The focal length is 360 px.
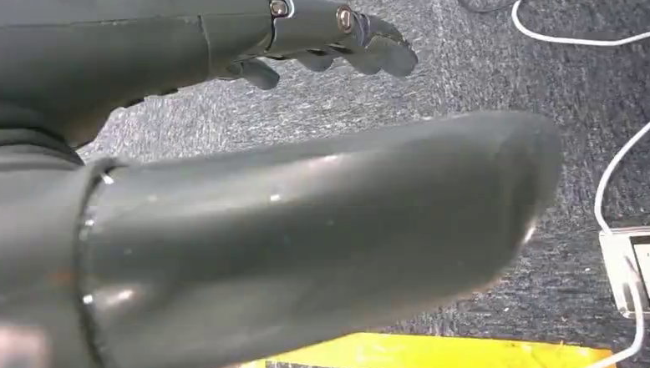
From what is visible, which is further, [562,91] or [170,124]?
[170,124]

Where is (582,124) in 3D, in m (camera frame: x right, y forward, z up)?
(0.369, 0.508, 0.085)

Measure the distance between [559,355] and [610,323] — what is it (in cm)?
7.2

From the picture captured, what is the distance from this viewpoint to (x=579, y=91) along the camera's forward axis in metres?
0.521

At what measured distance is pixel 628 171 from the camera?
0.468 m

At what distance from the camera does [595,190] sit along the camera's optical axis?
1.575ft

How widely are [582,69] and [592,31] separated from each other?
65 mm

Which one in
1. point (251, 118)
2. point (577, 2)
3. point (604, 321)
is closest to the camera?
point (604, 321)

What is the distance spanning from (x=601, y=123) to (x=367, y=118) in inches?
13.82

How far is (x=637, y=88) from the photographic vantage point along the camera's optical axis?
0.488m

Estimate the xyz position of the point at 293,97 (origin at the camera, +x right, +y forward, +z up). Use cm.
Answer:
(-6.5, 74.1, 18.0)

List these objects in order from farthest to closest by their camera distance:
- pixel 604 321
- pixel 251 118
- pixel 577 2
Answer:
pixel 251 118
pixel 577 2
pixel 604 321

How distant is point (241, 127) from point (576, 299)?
65.5 centimetres

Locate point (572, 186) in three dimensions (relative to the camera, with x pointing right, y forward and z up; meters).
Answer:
(0.344, 0.494, -0.003)

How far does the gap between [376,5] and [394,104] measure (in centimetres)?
25.2

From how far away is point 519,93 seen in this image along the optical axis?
0.558m

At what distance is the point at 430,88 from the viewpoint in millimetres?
624

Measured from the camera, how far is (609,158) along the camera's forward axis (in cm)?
48.3

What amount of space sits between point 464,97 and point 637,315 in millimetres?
373

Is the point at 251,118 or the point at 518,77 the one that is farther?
the point at 251,118

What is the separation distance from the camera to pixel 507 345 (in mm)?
476

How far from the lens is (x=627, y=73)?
0.498 m

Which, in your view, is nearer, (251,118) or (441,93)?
(441,93)
